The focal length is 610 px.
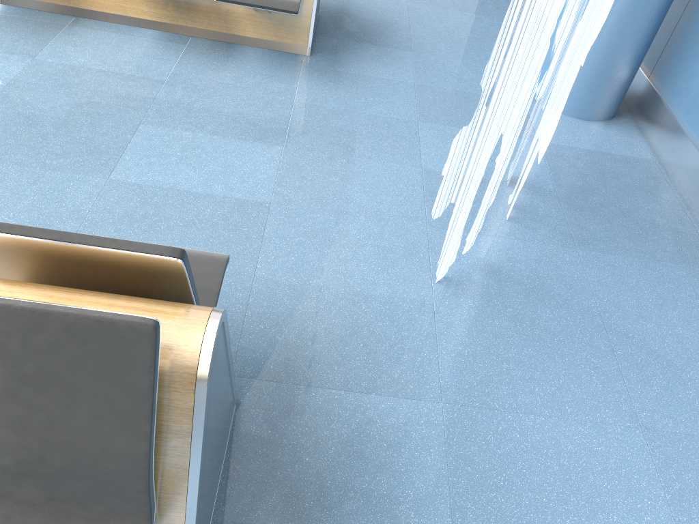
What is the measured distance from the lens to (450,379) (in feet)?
7.24

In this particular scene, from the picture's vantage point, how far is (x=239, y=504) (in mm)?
1753

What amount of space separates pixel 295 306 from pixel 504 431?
891 mm

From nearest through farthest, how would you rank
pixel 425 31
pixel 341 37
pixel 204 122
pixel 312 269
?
pixel 312 269
pixel 204 122
pixel 341 37
pixel 425 31

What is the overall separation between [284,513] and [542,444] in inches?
35.7

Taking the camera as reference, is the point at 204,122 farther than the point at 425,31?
No

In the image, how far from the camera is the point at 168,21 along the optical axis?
12.8ft

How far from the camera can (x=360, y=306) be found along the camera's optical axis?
241cm

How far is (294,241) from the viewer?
2.62m

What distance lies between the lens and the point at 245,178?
290 cm

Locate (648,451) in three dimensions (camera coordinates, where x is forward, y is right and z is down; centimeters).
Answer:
(211, 104, 66)

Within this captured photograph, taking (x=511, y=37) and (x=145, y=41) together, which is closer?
(x=511, y=37)

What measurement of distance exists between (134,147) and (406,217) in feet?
4.46

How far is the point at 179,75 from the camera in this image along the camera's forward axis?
11.6 ft

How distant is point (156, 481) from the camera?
126cm

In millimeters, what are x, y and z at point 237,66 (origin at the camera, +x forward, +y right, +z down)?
(3725, -691, -1203)

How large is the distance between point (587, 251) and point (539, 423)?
1.10m

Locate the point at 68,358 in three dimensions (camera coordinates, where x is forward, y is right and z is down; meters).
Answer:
(1.07, -0.50, 0.17)

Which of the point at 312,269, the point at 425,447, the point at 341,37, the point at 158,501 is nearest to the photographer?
the point at 158,501

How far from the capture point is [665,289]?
9.14 ft

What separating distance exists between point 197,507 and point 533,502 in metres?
1.11

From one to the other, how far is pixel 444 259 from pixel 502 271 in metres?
0.37

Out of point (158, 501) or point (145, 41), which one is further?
point (145, 41)
